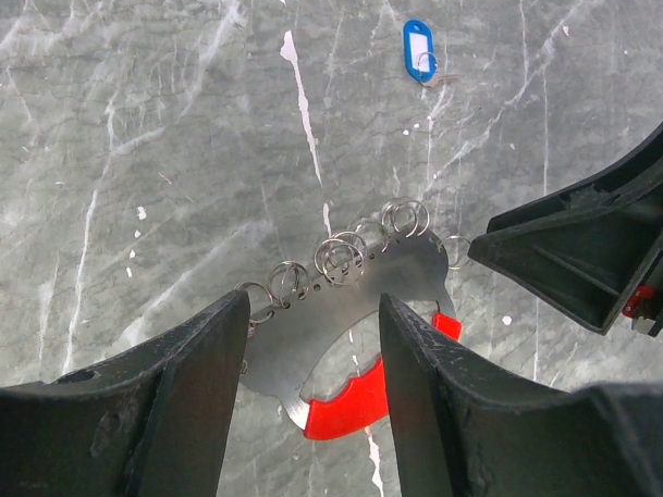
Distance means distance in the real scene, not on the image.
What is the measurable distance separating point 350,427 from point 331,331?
54mm

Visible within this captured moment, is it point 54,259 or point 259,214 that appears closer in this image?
point 54,259

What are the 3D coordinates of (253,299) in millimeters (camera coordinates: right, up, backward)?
(-42, -28, -230)

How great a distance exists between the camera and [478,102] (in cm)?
31.6

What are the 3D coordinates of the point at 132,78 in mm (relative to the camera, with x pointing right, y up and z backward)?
(-107, 91, -227)

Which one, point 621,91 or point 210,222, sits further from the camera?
point 621,91

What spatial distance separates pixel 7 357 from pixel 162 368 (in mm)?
156

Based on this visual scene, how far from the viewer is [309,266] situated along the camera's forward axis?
0.245 m

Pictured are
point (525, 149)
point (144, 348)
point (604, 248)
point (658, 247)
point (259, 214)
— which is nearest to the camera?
point (144, 348)

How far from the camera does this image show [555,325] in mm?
306

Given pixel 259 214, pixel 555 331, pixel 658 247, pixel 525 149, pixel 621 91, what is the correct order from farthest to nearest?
pixel 621 91
pixel 525 149
pixel 555 331
pixel 259 214
pixel 658 247

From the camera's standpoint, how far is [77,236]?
204 mm

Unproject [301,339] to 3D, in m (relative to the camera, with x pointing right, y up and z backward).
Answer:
(-0.017, -0.050, -0.235)

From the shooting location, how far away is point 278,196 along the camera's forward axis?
0.246 meters

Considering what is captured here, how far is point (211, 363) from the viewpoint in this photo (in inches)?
3.93

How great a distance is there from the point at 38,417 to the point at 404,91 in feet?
0.949

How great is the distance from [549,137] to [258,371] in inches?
11.26

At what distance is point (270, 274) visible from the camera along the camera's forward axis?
0.236 metres

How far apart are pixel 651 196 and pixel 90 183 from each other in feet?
0.844

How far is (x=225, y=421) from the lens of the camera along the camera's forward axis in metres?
0.115

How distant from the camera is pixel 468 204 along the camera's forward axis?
29.6 cm

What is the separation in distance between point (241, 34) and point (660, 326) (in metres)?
0.271

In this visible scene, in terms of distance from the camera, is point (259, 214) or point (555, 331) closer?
point (259, 214)
